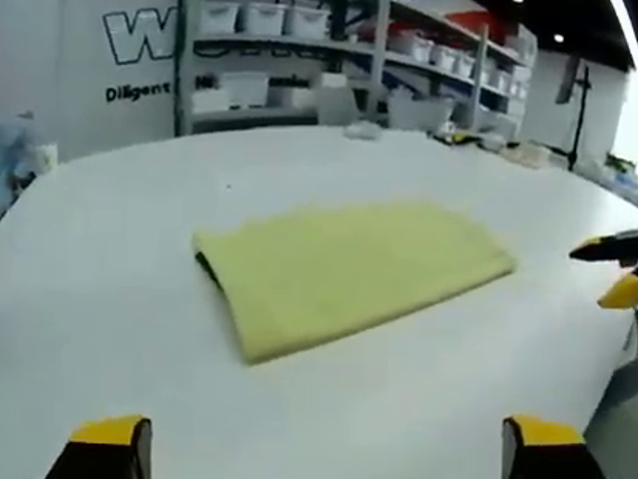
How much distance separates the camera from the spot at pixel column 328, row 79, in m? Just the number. 2.349
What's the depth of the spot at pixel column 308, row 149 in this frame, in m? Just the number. 0.865
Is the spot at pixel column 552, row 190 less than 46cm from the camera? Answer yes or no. no
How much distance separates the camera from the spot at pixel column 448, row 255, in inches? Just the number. 15.3
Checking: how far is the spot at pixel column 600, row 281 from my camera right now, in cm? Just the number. 38.1
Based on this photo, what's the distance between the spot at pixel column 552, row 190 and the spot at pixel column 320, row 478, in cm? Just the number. 110.4
